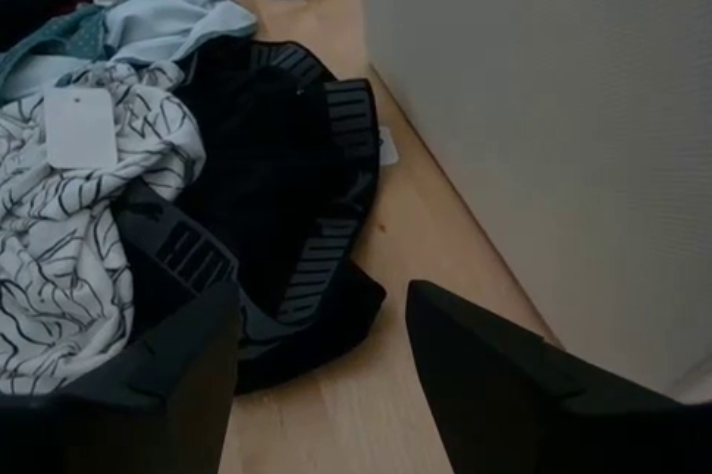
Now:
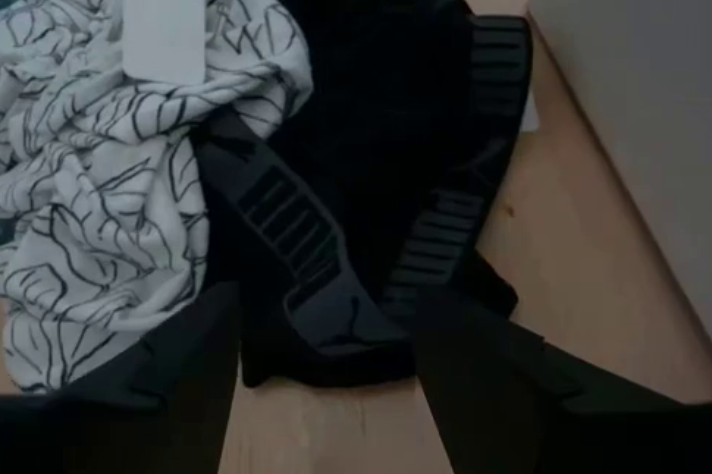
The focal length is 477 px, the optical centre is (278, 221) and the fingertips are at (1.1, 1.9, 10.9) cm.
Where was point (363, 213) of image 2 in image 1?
[257, 247]
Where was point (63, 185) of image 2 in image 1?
[7, 263]
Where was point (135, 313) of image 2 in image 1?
[77, 358]
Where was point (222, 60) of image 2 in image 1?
[130, 145]
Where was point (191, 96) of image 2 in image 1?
[105, 175]
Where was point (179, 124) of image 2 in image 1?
[99, 198]
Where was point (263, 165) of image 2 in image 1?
[171, 221]
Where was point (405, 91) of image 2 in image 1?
[278, 147]
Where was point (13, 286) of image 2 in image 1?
out of view
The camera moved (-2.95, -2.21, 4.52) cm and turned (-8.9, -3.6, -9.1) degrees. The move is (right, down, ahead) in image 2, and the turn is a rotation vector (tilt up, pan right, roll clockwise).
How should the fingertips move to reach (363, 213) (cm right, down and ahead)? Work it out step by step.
Same point in image 1: (257, 247)
Lens distortion: small
With the camera's turn undone = (257, 247) rotated by (8.9, 3.6, 9.1) degrees = (289, 172)
Shift in x = 289 − 363 = -74 px
Pixels from centre = 289 − 278 = 11 px
Depth = (focal length × move right − pixels from centre × move ahead) / shift = (477 × (-2.95) − 11 × 4.52) / (-74) = (-1407.15 − 49.72) / (-74) = -1456.87 / (-74) = 19.7 cm
Right of the camera = (x − centre x) × depth / focal length = (363 − 278) × 19.7 / 477 = 3.5 cm
Down from the camera = (y − centre y) × depth / focal length = (213 − 221) × 19.7 / 477 = -0.3 cm
Offset = (right, down, depth) − fingertips = (3.5, -0.3, 19.7) − (1.1, 1.9, 10.9) = (2.4, -2.2, 8.8) cm
Between the fingers? no
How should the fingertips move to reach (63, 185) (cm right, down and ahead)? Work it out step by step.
Same point in image 1: (7, 263)
Lens distortion: small
With the camera's turn undone = (7, 263) rotated by (8.9, 3.6, 9.1) degrees = (47, 149)
Shift in y = 149 − 185 = -36 px
Pixels from centre = 149 − 221 = -72 px
Depth = (focal length × move down − pixels from centre × move ahead) / shift = (477 × (-2.21) − (-72) × 4.52) / (-36) = (-1054.17 − (-325.44)) / (-36) = -728.73 / (-36) = 20.2 cm
Right of the camera = (x − centre x) × depth / focal length = (63 − 278) × 20.2 / 477 = -9.1 cm
Down from the camera = (y − centre y) × depth / focal length = (185 − 221) × 20.2 / 477 = -1.5 cm
Offset = (right, down, depth) − fingertips = (-9.1, -1.5, 20.2) − (1.1, 1.9, 10.9) = (-10.2, -3.4, 9.3) cm
Between the fingers? no
